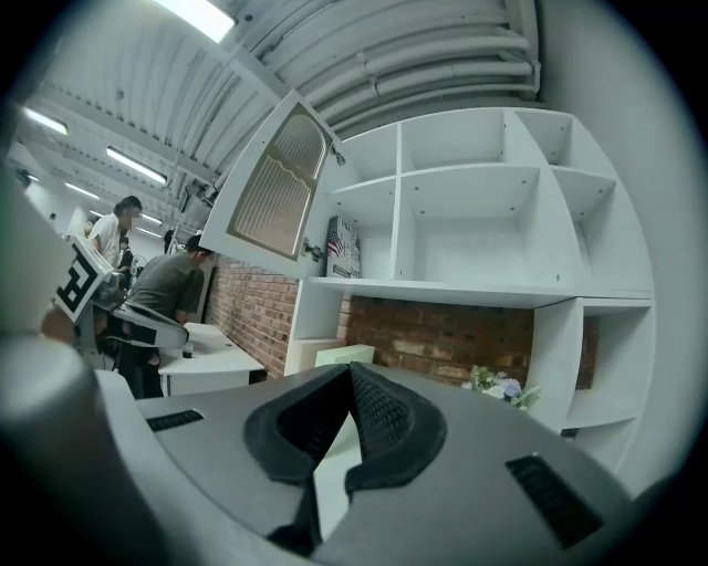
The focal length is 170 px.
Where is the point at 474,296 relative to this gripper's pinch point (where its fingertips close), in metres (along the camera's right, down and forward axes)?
(0.294, -0.013, 0.240)

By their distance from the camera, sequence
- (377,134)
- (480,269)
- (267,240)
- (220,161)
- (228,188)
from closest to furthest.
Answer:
1. (228,188)
2. (267,240)
3. (480,269)
4. (377,134)
5. (220,161)

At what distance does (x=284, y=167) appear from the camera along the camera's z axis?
16.44 inches

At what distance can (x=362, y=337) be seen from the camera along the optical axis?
2.276ft

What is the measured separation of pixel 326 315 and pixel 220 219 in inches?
18.05

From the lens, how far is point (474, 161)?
1.766ft

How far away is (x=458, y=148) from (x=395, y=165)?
291 mm

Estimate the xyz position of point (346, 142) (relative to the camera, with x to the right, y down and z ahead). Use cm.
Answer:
(-2.7, -60.1, 60.9)

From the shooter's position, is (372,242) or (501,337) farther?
(372,242)

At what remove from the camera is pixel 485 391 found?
31.7cm

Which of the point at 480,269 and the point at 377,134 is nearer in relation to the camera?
the point at 480,269

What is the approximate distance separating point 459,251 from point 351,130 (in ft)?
4.335

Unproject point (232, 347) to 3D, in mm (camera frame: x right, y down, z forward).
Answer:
(-930, 526, 1089)

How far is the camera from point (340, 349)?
46.1 cm

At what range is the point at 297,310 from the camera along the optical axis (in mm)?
500

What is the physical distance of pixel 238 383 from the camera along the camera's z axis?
2.555 feet

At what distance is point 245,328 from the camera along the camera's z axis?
1.168 m

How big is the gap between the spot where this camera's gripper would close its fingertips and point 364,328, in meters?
0.615

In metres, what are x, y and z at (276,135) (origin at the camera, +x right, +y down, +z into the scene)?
(-0.222, -0.419, 0.371)

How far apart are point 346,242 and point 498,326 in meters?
0.623

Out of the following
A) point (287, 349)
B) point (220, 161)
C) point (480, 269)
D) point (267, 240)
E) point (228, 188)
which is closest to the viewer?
point (228, 188)

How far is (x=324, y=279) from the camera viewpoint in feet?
1.520

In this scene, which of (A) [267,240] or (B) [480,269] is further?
(B) [480,269]

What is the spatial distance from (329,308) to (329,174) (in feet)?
1.705

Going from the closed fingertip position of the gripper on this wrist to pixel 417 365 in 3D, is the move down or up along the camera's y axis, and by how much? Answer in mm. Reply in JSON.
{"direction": "down", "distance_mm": 264}

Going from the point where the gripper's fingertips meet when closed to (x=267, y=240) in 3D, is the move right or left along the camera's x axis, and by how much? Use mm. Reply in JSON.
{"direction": "left", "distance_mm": 216}

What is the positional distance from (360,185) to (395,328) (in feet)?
1.759
